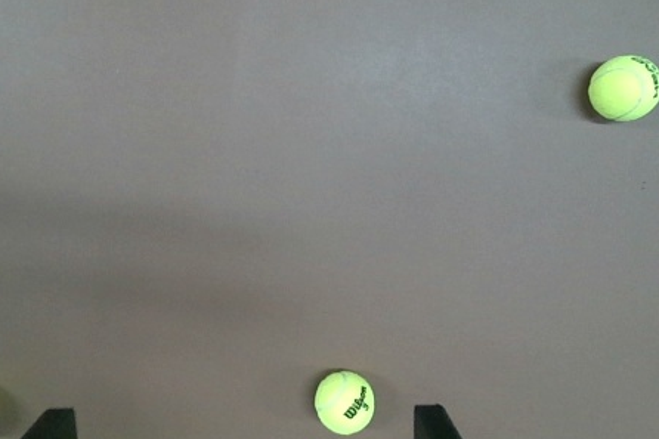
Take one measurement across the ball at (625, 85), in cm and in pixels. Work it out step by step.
True size ~ 6.6 cm
Edges: (625, 55), (625, 120)
Apparent size = 120 - 55 = 65 px
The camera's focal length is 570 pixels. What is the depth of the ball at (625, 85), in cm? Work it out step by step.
Distance from the camera = focal length * true size / apparent size = 570 * 6.6 / 65 = 57.9 cm
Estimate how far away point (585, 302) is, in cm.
66.0
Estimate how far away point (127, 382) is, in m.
0.706
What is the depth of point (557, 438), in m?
0.686
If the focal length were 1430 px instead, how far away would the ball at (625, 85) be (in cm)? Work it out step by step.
Distance from the camera = focal length * true size / apparent size = 1430 * 6.6 / 65 = 145.2 cm
